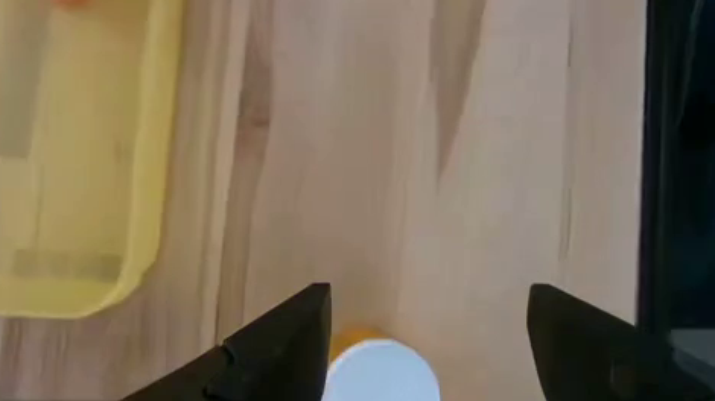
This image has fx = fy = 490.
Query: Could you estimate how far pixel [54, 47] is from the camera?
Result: 24.0 cm.
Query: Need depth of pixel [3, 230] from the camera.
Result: Estimated at 22.5 cm.
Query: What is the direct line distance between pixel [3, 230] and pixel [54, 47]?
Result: I get 8.6 cm.
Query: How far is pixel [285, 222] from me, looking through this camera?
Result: It's roughly 24.7 cm from the lens.
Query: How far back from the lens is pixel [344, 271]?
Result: Estimated at 24.9 cm.
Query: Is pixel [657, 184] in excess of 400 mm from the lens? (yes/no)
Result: no
